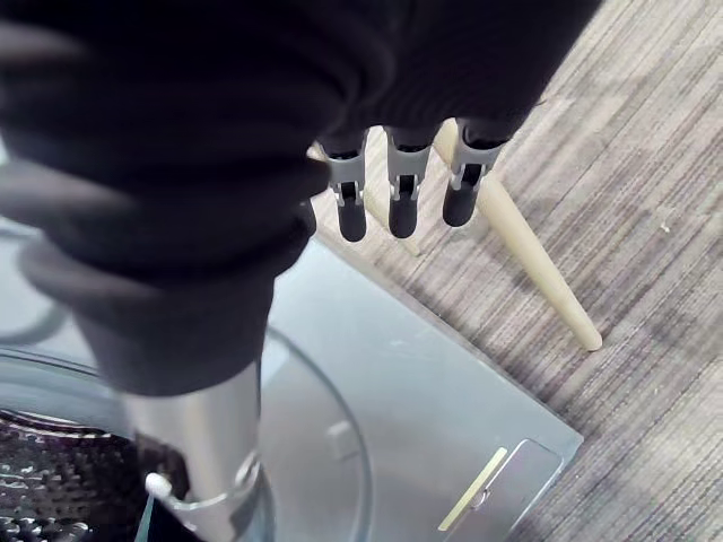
more distant: the point at [585, 17] or the point at [549, 178]	the point at [549, 178]
closer: the point at [436, 53] or the point at [554, 105]	the point at [436, 53]
far object the point at [673, 482] vs the point at [232, 453]	the point at [673, 482]
3D dist the point at [554, 105] to the point at [643, 176]	28.8 centimetres
the point at [643, 176] depth from viewpoint	50.3 centimetres
dist the point at [549, 178] to the point at [436, 53]	66.5 centimetres
estimated 3D distance, the point at [232, 453] to the point at [673, 482]	43.5 centimetres
